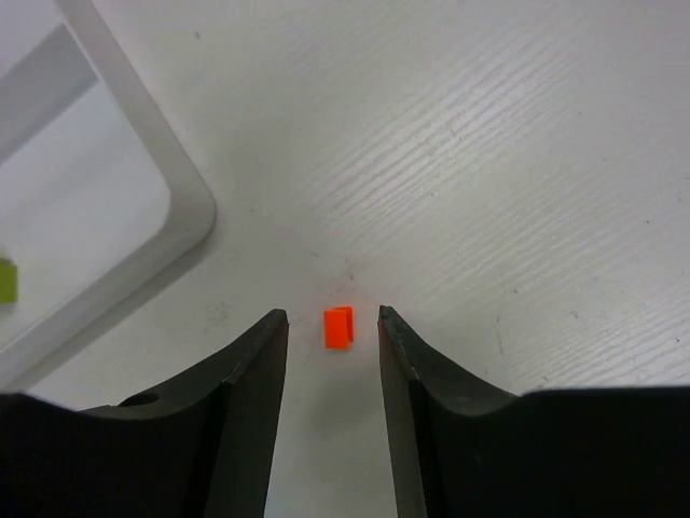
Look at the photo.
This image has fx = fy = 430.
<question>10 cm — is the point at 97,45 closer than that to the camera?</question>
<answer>no</answer>
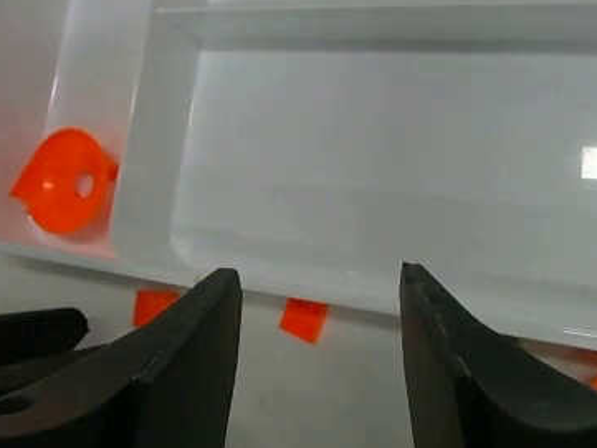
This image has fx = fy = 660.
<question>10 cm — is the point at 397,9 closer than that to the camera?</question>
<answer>no</answer>
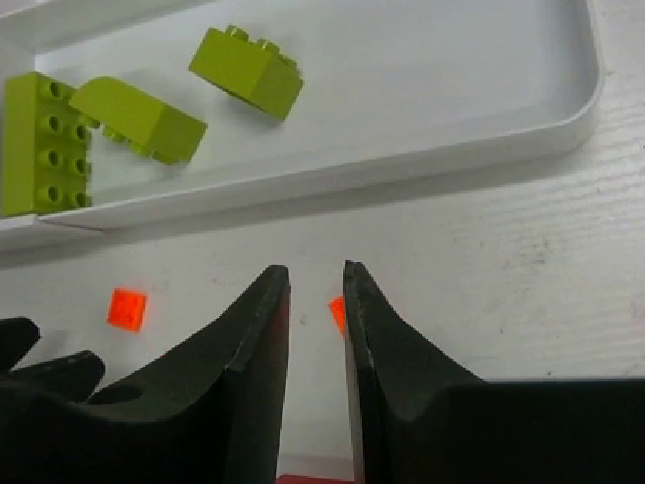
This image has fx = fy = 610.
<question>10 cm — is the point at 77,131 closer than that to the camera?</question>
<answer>no</answer>
